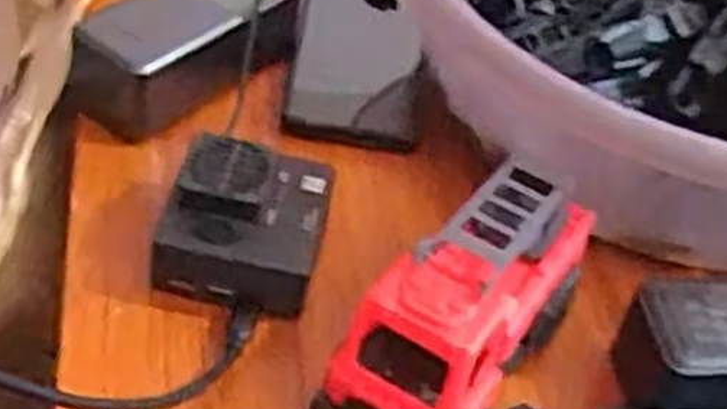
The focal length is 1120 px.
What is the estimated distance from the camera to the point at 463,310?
0.422 metres

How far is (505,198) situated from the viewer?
0.470 m

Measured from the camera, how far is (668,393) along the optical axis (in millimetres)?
488

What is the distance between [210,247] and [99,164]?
4.10 inches

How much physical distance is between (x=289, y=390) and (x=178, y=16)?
22.0cm

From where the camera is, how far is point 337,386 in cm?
44.6

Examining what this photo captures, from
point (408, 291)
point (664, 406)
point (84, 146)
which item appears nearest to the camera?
point (408, 291)

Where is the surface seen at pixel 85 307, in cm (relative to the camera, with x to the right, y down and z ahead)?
(-12.6, 4.6, 51.7)

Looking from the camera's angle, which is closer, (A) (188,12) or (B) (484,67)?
(B) (484,67)

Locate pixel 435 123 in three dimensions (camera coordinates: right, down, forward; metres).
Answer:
(0.042, -0.047, 0.651)

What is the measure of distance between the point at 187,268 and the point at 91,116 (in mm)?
132

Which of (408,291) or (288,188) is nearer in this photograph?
(408,291)

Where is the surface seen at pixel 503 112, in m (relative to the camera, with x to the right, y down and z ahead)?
(0.064, -0.042, 0.512)

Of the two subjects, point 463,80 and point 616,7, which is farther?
point 616,7

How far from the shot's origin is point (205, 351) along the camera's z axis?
1.627ft

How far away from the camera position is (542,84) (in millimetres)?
478

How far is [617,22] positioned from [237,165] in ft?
0.714

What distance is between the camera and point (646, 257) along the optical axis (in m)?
0.563

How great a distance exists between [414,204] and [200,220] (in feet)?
0.414

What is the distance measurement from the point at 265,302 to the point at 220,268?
26mm

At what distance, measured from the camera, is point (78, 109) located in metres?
0.598

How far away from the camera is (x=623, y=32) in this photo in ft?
1.903

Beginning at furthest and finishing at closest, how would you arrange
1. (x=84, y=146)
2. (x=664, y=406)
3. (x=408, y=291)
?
1. (x=84, y=146)
2. (x=664, y=406)
3. (x=408, y=291)
